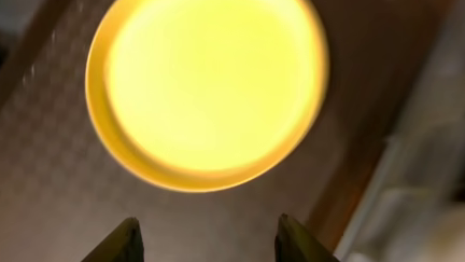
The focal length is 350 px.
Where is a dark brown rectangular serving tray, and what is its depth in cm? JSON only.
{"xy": [29, 194], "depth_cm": 29.9}
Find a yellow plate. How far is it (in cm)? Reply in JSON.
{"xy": [207, 67], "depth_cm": 28.6}
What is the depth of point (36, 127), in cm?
30.9
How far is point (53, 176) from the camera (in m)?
0.298
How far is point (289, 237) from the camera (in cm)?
8.0
